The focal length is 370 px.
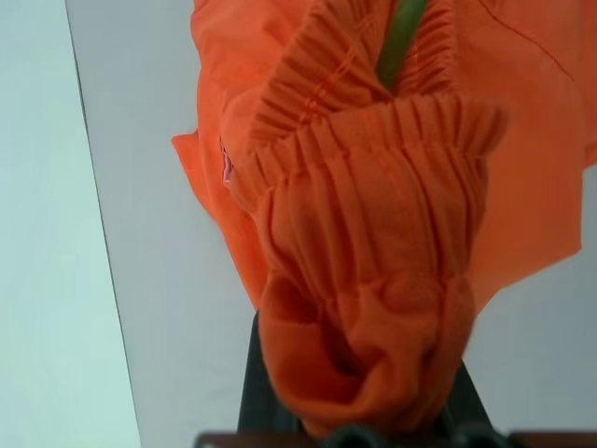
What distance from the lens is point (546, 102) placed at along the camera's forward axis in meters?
0.153

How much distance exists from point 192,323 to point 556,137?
9.68 inches

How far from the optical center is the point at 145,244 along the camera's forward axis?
0.286m

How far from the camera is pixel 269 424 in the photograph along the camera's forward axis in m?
0.064

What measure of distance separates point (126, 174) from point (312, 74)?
0.261 m

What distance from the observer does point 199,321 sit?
0.872ft

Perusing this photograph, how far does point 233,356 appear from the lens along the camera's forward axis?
25.5 cm

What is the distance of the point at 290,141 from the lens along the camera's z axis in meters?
0.070

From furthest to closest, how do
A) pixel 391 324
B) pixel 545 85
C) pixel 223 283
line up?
pixel 223 283 → pixel 545 85 → pixel 391 324

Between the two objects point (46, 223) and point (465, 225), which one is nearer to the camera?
point (465, 225)

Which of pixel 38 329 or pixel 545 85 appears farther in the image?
pixel 38 329

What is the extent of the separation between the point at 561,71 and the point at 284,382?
0.167 metres

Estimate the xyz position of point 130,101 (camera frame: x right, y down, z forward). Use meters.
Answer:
(-0.138, -0.098, 0.296)

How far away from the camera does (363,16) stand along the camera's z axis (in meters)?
0.080

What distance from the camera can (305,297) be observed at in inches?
2.85

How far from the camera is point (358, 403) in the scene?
0.209ft

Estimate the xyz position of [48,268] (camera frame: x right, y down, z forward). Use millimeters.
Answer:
(-223, 42, 320)

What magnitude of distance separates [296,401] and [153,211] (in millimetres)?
250

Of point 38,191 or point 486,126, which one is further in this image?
point 38,191

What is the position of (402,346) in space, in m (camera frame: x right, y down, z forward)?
(0.018, 0.022, 0.065)

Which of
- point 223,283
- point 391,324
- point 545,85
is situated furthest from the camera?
point 223,283

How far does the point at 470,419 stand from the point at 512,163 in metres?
0.123

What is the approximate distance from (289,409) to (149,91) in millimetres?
289
